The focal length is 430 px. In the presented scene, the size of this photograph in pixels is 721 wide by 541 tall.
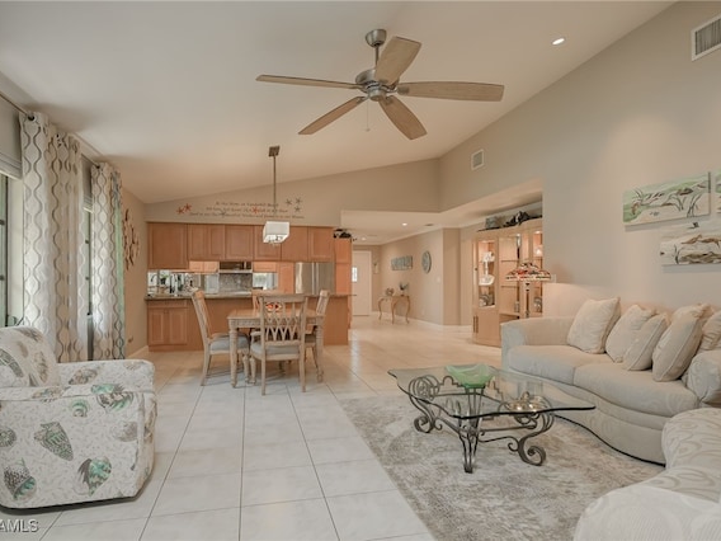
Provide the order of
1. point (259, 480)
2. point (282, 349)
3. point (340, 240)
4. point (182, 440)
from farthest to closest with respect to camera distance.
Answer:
1. point (340, 240)
2. point (282, 349)
3. point (182, 440)
4. point (259, 480)

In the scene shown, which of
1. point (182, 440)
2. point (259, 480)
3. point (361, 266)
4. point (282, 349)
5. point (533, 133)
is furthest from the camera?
point (361, 266)

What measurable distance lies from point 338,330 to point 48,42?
225 inches

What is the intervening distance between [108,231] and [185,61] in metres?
2.53

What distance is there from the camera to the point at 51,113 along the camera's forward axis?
10.7 feet

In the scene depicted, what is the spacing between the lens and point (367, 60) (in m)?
3.46

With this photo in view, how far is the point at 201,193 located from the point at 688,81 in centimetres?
623

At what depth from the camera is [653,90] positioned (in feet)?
12.3

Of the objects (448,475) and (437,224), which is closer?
(448,475)

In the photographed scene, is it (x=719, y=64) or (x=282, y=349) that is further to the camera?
(x=282, y=349)

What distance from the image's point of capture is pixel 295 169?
6570 millimetres

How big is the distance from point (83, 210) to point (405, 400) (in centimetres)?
362

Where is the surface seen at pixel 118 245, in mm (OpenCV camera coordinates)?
(-2752, -280, 4886)

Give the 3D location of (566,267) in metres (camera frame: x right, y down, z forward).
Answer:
(2.30, -0.03, 4.83)

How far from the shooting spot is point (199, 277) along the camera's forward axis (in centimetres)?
727

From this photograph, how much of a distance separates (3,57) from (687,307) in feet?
15.3

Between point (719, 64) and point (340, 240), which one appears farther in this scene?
point (340, 240)

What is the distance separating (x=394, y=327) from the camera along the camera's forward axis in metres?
10.2

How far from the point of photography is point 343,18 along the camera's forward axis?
2.74 metres

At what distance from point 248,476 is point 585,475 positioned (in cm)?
194

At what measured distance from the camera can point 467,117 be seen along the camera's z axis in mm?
5736

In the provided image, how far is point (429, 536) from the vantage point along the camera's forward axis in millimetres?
1903

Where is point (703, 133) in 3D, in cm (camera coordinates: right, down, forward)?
(262, -104, 332)
